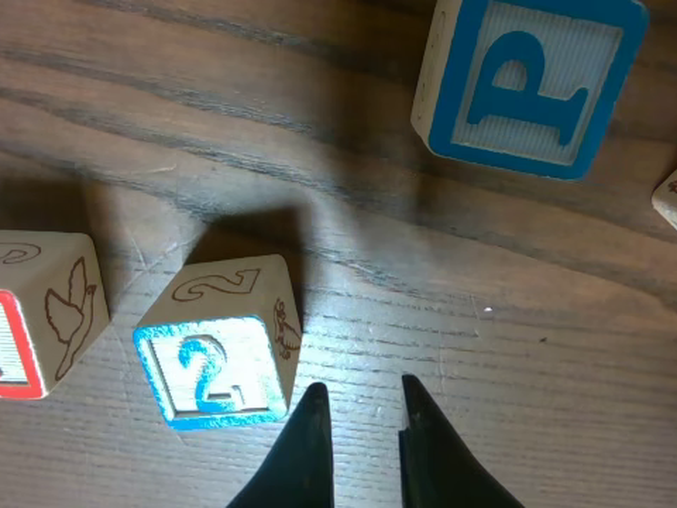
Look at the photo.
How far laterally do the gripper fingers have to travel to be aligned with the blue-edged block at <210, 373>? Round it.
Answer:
3 cm left
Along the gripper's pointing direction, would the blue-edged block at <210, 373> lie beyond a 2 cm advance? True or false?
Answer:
false
